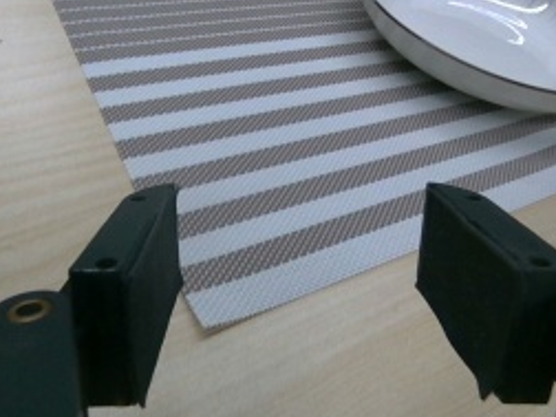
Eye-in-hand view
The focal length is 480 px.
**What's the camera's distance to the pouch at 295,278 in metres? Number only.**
not in view

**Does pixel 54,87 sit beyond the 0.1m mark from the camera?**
yes

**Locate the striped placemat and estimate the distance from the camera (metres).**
261,89, 0.248m

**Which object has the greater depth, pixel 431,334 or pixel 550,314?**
pixel 431,334

